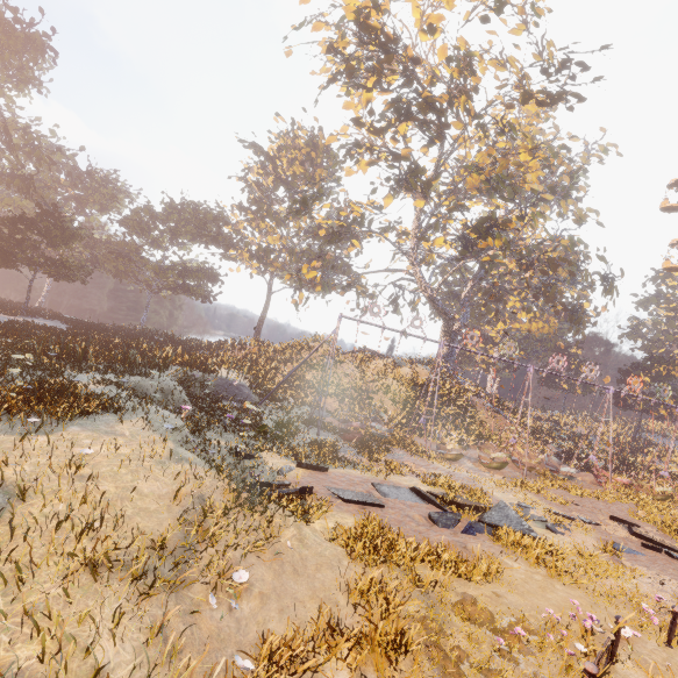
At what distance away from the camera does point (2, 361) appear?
11857 millimetres

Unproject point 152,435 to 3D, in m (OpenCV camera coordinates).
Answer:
(-4.68, 2.44, 9.10)

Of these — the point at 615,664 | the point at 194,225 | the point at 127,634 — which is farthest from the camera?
the point at 194,225

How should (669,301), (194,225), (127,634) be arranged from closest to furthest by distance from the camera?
(127,634)
(194,225)
(669,301)

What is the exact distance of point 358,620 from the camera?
554 centimetres

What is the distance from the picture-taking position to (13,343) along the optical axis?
49.3 ft

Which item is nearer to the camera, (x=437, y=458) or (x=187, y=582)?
(x=187, y=582)

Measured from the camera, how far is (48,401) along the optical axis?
28.2ft

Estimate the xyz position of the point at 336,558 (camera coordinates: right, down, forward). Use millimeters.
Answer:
(-54, 4238, 7015)

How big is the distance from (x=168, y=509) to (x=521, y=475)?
2037 centimetres

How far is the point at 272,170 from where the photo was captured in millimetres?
50535

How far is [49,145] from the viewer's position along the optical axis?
132 feet

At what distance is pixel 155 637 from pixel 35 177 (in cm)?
5404

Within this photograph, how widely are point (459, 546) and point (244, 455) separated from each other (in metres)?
6.88

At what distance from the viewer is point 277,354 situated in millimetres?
36683

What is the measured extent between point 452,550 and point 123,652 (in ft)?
25.0

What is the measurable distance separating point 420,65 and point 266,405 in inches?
914

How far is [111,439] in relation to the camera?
8.26m

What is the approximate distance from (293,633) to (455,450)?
20280mm

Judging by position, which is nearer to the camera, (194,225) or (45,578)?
(45,578)

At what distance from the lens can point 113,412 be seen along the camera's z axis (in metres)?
10.0

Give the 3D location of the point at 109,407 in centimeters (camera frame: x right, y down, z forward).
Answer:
(-624, 188, 985)

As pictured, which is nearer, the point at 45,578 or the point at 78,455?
the point at 45,578
